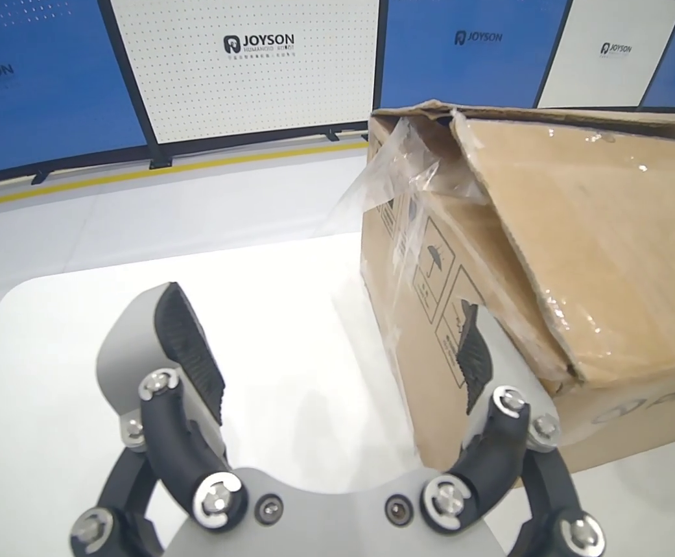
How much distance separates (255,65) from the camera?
69.01 inches

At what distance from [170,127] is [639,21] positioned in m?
3.49

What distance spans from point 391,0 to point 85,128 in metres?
1.87

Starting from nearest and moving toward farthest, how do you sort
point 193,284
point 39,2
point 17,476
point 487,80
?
point 17,476
point 193,284
point 39,2
point 487,80

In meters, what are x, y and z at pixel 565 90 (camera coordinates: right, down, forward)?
(1.779, -1.480, 2.367)

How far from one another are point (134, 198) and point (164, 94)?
24.32 inches

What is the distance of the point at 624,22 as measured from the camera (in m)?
2.10

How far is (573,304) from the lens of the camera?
3.63 inches

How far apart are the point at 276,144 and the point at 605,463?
2.24m

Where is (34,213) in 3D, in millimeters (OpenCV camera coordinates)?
(-1567, -339, 1520)

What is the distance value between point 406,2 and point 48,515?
2.44 metres

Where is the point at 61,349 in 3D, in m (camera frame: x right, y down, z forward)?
(-0.258, 0.065, 0.272)

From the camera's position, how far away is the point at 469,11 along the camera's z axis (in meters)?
1.89

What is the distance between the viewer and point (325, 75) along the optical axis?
189.1 cm

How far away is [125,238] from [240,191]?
60.9cm

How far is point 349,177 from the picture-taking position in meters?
1.80

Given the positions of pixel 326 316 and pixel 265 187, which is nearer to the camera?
pixel 326 316

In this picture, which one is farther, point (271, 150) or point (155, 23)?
point (271, 150)

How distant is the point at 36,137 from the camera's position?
1.62 meters

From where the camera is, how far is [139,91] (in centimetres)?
166.2

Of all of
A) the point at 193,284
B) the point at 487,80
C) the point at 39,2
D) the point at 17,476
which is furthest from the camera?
the point at 487,80

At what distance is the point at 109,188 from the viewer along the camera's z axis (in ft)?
5.60
